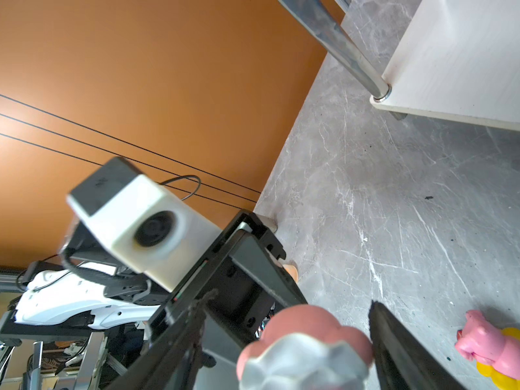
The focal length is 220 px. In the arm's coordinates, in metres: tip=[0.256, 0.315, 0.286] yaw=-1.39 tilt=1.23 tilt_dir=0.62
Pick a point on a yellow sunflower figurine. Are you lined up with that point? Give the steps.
Yellow sunflower figurine: pixel (507, 354)
Going straight down, the gripper lands at: (283, 313)
Error right in the image ≈ 0.025 m
Error up in the image ≈ -0.024 m
Image right, in the arm's axes = (cos(yaw), sin(yaw)) = (cos(-1.39), sin(-1.39)) = (0.180, -0.984)
Image up, in the arm's axes = (-sin(yaw), cos(yaw)) = (0.984, 0.180)
Move = error right * image right + error up * image up = 0.025 * (0.180, -0.984) + (-0.024) * (0.984, 0.180) = (-0.019, -0.029) m
New position = tip + move = (0.256, 0.315) + (-0.019, -0.029) = (0.237, 0.286) m
Length of the move = sqrt((-0.019)^2 + (-0.029)^2) = 0.035 m
Lined up (within 0.02 m)? 0.035 >= 0.02, so no
